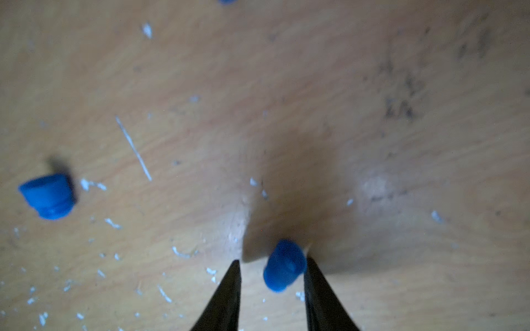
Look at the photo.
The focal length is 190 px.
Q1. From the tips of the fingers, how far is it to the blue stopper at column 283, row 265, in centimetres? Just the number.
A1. 2.3

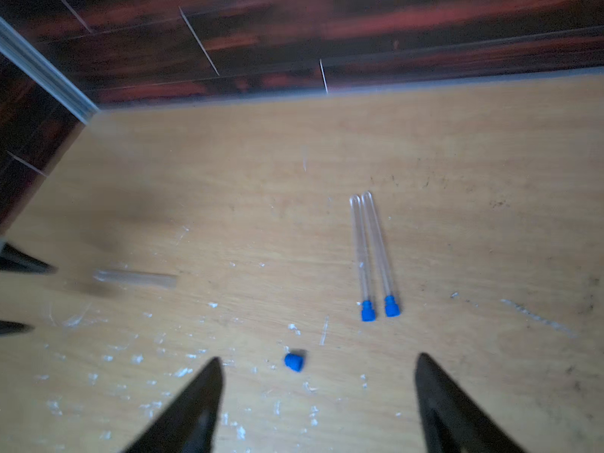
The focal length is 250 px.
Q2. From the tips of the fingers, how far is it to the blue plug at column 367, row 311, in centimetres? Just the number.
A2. 21.6

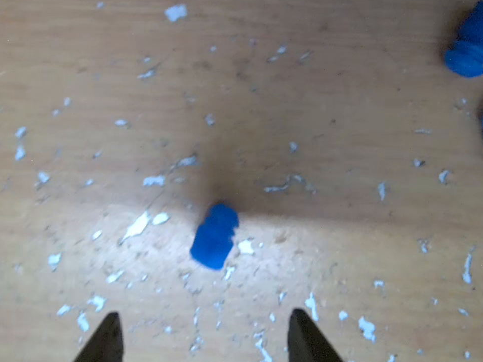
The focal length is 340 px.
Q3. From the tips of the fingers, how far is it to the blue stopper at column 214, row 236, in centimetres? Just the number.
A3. 3.7

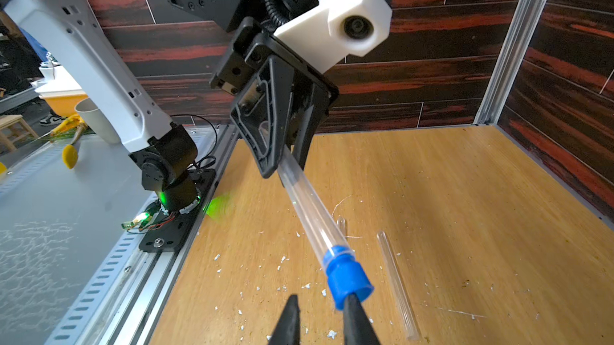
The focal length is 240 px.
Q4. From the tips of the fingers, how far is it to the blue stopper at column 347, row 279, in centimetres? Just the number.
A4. 1.5

